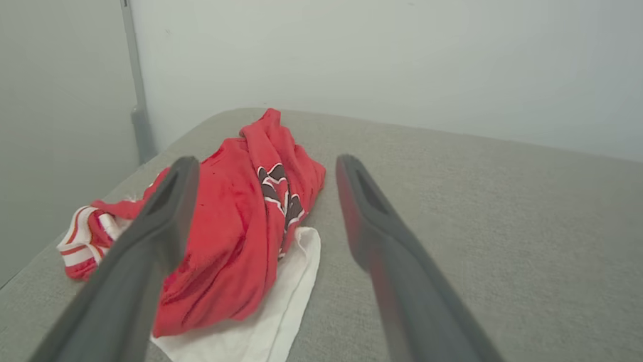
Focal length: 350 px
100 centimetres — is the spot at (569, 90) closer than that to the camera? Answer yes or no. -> yes
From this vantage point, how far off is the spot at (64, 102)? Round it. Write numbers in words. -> sixty-one centimetres
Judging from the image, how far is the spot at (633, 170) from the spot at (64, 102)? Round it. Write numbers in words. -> ninety centimetres
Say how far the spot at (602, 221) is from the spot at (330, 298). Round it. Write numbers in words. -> twenty-seven centimetres
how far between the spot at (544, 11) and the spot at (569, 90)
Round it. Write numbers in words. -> fourteen centimetres
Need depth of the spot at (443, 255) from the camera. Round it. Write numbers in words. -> thirty centimetres
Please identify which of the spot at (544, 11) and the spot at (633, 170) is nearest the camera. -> the spot at (633, 170)
